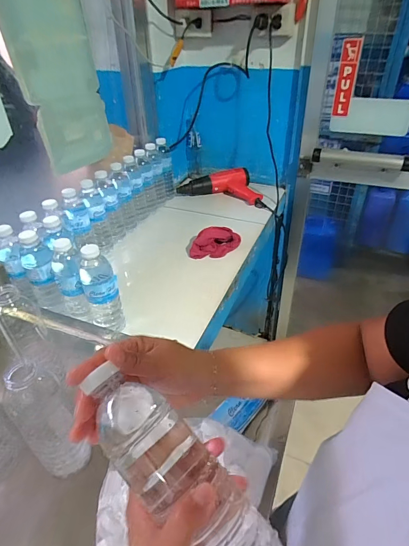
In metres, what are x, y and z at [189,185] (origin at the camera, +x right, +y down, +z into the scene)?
(-0.050, -0.307, 1.192)

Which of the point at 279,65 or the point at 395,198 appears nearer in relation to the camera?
the point at 279,65

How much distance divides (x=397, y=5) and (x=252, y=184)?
1.15 m

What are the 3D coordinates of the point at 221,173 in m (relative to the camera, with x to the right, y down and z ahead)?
(0.061, -0.351, 1.191)

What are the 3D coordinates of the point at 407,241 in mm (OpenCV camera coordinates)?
(1262, -192, 2048)

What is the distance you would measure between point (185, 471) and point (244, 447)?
0.652 ft

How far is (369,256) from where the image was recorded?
2.14 metres

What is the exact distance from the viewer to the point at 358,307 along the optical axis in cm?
205.7

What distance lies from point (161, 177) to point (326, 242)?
4.280ft

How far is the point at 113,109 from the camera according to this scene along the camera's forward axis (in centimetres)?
118.6

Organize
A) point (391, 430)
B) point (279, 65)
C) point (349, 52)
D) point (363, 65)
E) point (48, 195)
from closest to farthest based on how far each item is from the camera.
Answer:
point (391, 430), point (48, 195), point (349, 52), point (279, 65), point (363, 65)

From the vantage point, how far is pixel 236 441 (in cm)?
44.1

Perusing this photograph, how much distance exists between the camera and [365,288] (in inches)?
83.48

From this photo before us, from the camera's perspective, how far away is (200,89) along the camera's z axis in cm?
116.4

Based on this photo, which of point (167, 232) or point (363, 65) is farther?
point (363, 65)

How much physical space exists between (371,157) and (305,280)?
114.6 cm

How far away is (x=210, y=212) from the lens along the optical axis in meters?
1.11

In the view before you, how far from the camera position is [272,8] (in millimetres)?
904

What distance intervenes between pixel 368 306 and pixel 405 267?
368mm

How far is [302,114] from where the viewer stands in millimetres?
1143

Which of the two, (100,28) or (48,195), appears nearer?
(48,195)

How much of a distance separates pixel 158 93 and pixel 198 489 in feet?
3.75

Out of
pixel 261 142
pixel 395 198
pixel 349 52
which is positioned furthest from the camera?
pixel 395 198
